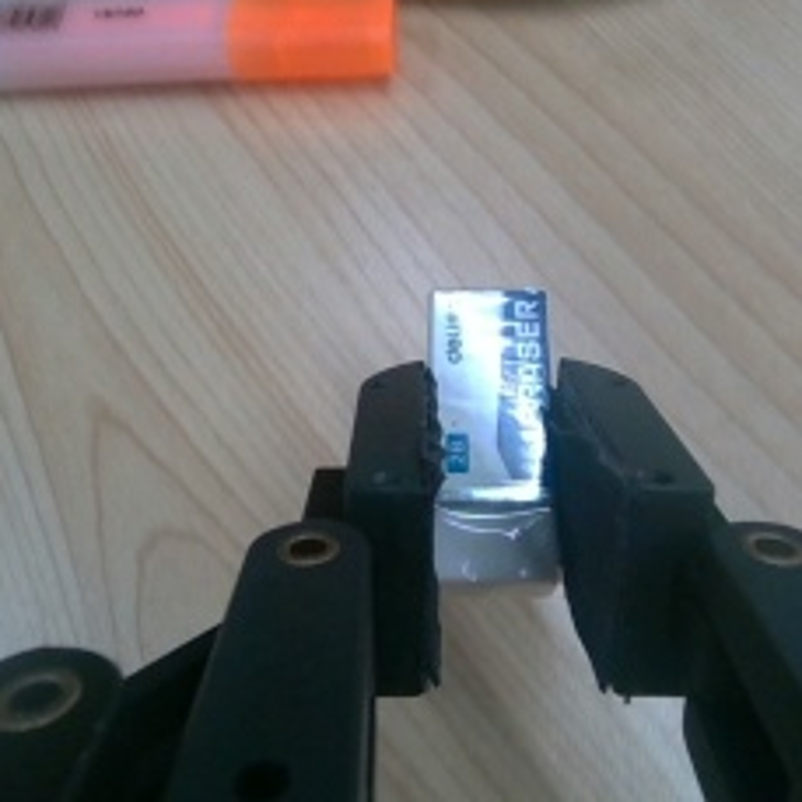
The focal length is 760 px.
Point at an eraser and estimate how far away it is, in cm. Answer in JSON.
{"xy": [492, 425], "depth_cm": 8.9}
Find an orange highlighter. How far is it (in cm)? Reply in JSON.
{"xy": [159, 47], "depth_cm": 18.1}
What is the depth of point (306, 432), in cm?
14.8
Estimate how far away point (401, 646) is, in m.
0.08
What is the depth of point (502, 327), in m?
0.09
